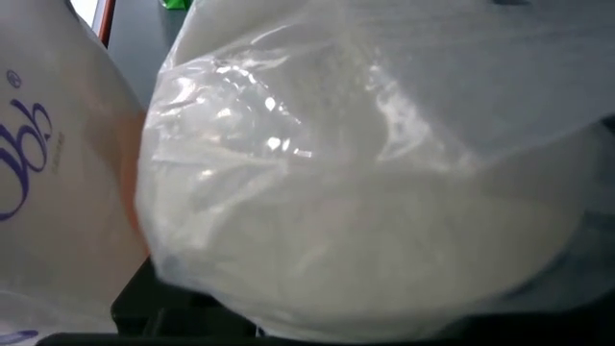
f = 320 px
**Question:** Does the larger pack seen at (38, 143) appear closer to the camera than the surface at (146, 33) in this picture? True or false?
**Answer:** true

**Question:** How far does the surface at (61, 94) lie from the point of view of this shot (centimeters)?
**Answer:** approximately 15.4 cm

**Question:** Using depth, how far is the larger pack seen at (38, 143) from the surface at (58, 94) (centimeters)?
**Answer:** approximately 3.2 cm

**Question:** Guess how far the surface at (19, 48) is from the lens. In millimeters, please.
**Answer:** approximately 137 mm

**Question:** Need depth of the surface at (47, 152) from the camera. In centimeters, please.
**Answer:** approximately 13.8 cm

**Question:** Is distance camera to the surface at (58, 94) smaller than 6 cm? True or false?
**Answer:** false

